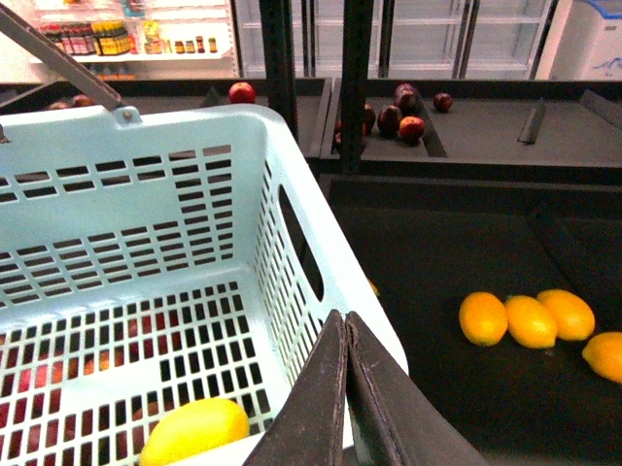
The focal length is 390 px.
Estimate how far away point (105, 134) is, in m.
0.30
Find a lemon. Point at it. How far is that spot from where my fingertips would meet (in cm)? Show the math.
Where the fingertips would meet: pixel (341, 324), depth ≈ 10.0 cm
Lemon: pixel (195, 429), depth ≈ 27.7 cm
Ahead = object depth - fingertip depth = 27.7 - 10.0 = 17.7 cm
Right of the fingertips ≈ -9.1 cm
Down from the fingertips ≈ 11.6 cm
Distance = sqrt(ahead^2 + right^2 + down^2) = sqrt(17.7^2 + (-9.1)^2 + 11.6^2) = 23.0 cm
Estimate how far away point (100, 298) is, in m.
0.40
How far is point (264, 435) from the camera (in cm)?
6.1
